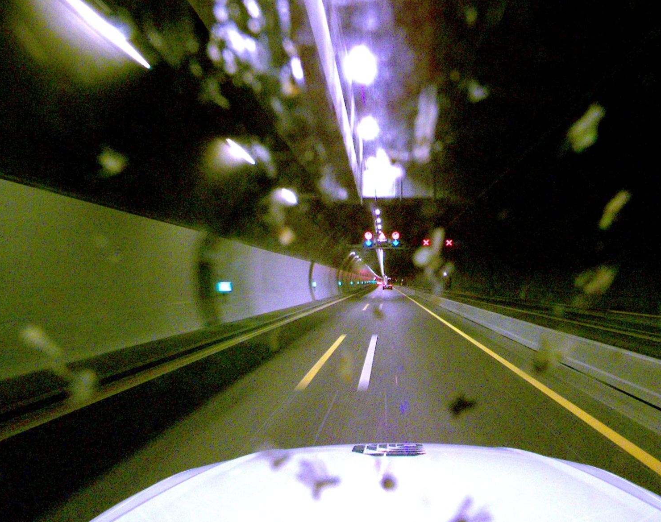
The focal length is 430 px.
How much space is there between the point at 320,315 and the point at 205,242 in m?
7.23

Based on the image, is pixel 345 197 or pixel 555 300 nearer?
pixel 345 197

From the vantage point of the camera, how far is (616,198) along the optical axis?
16605 millimetres

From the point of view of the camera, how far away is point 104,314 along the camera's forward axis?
9683mm

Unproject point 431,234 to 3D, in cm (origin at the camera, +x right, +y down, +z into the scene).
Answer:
(1075, -279, 4488)

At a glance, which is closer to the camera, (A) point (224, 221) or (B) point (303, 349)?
(B) point (303, 349)

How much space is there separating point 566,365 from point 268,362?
5.47m

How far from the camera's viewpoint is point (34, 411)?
222 inches

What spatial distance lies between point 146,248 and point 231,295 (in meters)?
6.01

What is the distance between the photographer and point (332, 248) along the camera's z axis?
40.1 meters

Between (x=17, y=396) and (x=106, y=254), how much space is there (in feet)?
14.2

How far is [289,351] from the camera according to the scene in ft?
31.7

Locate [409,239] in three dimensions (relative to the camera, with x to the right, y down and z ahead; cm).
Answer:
(836, -226, 4489)

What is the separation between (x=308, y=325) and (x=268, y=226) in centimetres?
631

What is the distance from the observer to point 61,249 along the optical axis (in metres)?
8.68

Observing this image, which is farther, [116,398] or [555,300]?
[555,300]

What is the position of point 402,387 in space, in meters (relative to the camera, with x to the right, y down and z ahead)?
(1.07, 1.82, 6.17)

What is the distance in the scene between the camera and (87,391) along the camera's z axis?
6.61m

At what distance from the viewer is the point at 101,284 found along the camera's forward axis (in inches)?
385

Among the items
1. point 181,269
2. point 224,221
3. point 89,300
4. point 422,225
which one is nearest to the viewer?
point 89,300

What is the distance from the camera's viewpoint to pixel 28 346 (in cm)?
763

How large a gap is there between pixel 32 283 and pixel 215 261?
7.81 meters

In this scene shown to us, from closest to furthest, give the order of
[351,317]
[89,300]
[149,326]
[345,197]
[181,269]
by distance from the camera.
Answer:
1. [89,300]
2. [149,326]
3. [181,269]
4. [351,317]
5. [345,197]
